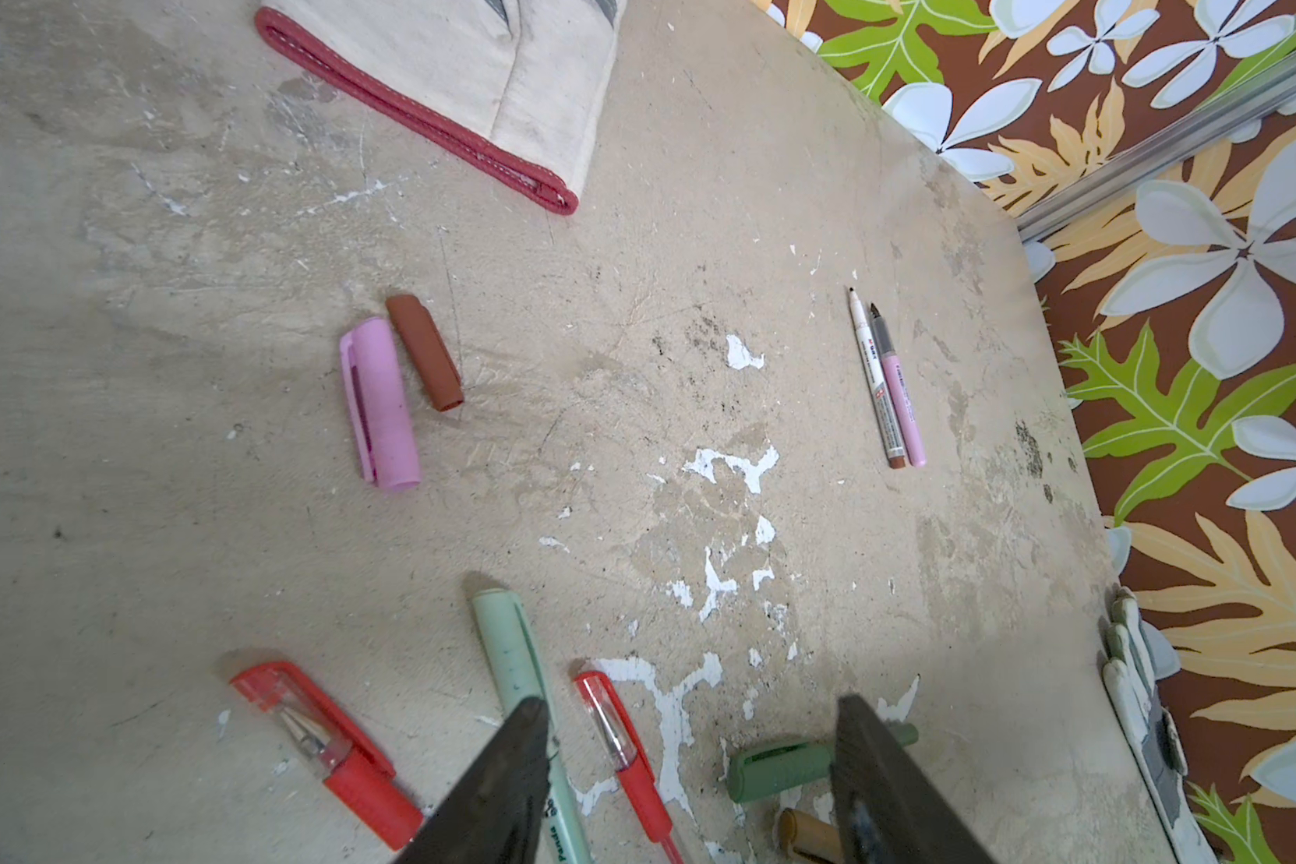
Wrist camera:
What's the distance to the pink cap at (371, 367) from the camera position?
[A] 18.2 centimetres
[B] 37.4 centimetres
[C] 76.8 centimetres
A
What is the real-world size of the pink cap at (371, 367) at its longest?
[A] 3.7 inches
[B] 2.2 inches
B
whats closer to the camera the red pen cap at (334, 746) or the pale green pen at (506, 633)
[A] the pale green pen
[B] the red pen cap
B
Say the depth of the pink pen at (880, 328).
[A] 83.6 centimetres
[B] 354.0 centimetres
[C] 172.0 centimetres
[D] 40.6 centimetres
D
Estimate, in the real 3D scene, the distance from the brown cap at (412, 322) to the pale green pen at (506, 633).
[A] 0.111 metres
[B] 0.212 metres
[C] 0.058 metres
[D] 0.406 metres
A
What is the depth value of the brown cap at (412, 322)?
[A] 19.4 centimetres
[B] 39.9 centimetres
A
